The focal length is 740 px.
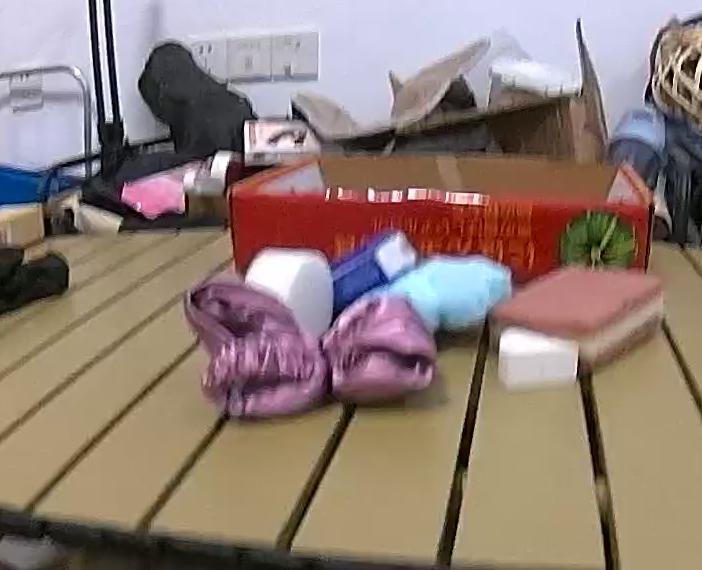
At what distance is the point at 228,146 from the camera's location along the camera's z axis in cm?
123.4

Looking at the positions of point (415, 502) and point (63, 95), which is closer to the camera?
point (415, 502)

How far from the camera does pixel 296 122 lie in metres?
1.072

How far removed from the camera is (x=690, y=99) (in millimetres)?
1054

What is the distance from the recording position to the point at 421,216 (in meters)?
0.569

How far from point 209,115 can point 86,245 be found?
51.1 centimetres

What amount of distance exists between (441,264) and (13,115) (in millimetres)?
1364

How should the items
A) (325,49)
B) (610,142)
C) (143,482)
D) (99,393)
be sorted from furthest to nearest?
(325,49)
(610,142)
(99,393)
(143,482)

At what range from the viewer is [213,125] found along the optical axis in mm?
1251

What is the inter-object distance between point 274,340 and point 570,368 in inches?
6.40

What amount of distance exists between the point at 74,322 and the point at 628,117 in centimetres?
71.1

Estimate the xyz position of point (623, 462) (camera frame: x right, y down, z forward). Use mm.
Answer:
(120, 76, 306)

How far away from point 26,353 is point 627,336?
15.73 inches

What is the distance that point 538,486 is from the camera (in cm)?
29.0

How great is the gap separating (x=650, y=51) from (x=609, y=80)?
93mm

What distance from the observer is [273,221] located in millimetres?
601

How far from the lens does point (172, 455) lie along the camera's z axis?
334mm

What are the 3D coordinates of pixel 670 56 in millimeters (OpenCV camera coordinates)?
(492, -387, 1082)

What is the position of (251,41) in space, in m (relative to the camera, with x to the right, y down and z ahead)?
(-0.195, -0.465, 1.355)

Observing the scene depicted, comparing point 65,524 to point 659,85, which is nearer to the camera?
point 65,524

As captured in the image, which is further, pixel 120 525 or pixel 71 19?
pixel 71 19

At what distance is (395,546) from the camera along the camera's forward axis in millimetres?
256

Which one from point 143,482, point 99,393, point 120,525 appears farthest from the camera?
point 99,393
